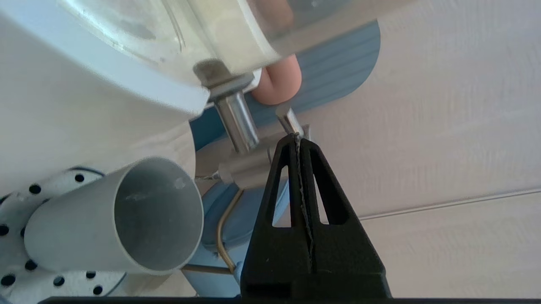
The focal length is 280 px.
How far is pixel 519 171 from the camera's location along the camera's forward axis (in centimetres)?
89.9

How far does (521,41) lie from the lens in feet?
2.577

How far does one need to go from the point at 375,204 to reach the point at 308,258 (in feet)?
3.607

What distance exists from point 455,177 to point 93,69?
112.7cm

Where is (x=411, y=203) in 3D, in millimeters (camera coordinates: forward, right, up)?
(1042, 533, -181)

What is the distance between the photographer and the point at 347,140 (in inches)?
40.83

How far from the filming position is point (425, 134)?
940 mm

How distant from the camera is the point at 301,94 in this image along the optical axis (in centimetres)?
104.3

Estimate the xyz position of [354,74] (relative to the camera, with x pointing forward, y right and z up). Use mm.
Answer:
(952, 287, 281)

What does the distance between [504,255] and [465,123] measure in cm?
53.2

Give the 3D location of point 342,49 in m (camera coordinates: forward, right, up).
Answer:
(0.938, 0.245, 0.362)

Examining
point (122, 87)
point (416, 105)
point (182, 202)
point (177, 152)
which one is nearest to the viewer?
point (122, 87)

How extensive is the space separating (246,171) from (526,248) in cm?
127.7

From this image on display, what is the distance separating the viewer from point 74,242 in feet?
0.574

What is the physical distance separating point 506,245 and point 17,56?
1348mm

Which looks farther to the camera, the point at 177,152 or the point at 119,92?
the point at 177,152

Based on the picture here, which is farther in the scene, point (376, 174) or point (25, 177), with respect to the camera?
point (376, 174)

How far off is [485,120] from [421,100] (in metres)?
0.204

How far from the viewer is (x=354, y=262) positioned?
2.94 inches

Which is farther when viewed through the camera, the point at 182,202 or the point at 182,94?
the point at 182,202

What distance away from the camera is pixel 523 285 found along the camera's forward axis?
1.028 metres

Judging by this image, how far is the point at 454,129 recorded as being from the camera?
2.980ft

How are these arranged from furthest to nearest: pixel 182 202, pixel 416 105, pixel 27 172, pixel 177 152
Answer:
pixel 416 105 > pixel 177 152 > pixel 182 202 > pixel 27 172
